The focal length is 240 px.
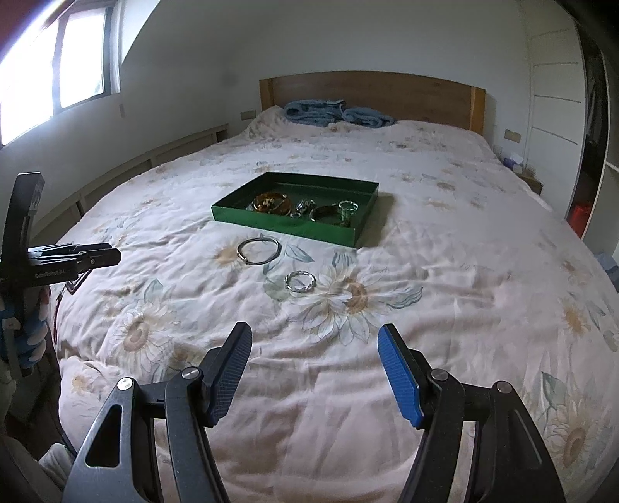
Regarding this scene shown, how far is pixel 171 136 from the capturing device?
1442 mm

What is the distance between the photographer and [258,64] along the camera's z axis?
60.59 inches

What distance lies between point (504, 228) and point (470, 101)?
1609mm

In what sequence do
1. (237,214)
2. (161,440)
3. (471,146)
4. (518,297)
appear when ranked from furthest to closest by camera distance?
1. (471,146)
2. (237,214)
3. (518,297)
4. (161,440)

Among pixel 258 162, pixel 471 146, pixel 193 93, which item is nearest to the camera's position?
pixel 258 162

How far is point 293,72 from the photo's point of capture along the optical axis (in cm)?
153.6

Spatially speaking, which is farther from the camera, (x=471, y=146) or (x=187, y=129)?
(x=187, y=129)

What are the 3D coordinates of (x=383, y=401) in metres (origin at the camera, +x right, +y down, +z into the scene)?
(0.061, 0.123, 0.182)

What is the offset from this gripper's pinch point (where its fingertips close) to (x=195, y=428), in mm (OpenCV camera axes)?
(-35, 10, -80)

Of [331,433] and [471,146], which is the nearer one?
[331,433]

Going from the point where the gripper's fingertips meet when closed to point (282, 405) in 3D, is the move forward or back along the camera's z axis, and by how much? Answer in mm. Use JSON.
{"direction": "forward", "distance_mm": 58}

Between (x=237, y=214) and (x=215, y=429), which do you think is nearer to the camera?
(x=215, y=429)

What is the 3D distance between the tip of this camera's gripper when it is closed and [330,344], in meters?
0.12

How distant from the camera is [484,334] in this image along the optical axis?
218 millimetres

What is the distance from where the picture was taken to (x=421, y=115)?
142.5cm

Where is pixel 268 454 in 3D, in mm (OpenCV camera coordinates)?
(-39, 160, 151)

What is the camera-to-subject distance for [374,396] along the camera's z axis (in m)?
0.19

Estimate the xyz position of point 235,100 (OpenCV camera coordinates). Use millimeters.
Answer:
(-763, -1566, 1818)

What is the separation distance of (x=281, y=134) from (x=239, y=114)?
0.94 m

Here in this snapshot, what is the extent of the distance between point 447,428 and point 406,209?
0.46 m

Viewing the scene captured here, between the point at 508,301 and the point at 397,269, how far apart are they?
17.5 cm

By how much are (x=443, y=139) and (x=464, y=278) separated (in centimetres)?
126.5

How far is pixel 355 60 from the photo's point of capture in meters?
1.34

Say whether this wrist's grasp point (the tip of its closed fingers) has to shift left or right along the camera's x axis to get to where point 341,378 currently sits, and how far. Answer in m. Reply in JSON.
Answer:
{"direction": "right", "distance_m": 0.024}

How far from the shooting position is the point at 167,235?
17.18 inches

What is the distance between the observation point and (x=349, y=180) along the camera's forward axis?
1.734 feet

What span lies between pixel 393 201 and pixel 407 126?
1.17 meters
